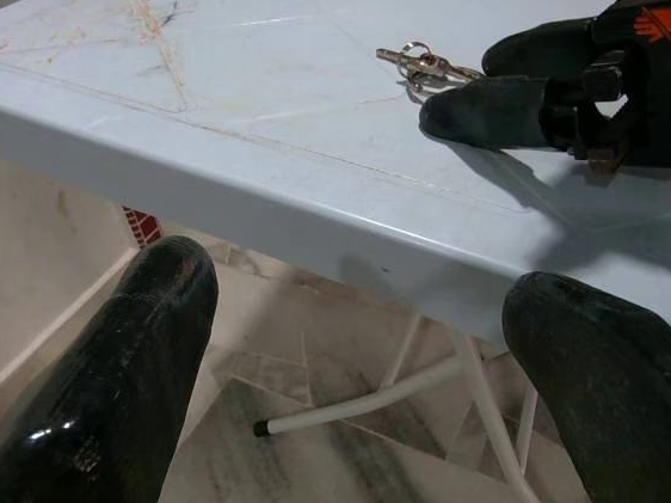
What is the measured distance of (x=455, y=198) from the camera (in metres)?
0.197

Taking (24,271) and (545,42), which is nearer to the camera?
(545,42)

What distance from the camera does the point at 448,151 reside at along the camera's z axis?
0.715 ft

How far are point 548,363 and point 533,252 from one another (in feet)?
0.323

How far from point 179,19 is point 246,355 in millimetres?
723

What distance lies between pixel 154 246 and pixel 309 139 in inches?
5.74

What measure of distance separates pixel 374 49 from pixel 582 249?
0.569 feet

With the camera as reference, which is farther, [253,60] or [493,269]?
[253,60]

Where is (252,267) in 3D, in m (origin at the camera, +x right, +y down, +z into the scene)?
(-0.187, 0.034, 1.086)

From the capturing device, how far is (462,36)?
0.296m

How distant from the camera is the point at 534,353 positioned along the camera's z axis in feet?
0.299

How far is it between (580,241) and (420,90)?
11.8cm

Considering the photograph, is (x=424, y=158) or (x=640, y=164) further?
(x=424, y=158)

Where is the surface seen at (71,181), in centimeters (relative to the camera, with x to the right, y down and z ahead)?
(-14.2, -3.8, 25.7)

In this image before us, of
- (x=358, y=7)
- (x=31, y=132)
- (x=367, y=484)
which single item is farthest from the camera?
(x=367, y=484)

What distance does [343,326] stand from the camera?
0.982m

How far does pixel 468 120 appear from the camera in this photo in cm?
20.6

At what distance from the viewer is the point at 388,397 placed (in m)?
0.748

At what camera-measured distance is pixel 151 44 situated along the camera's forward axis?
0.292 metres

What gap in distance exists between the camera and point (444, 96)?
21.3 cm

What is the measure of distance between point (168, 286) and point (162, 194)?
165 mm

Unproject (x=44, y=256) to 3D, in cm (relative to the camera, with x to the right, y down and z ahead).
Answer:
(-51.2, 0.8, 84.4)

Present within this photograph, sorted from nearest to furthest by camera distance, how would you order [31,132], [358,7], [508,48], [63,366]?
[63,366] → [508,48] → [31,132] → [358,7]
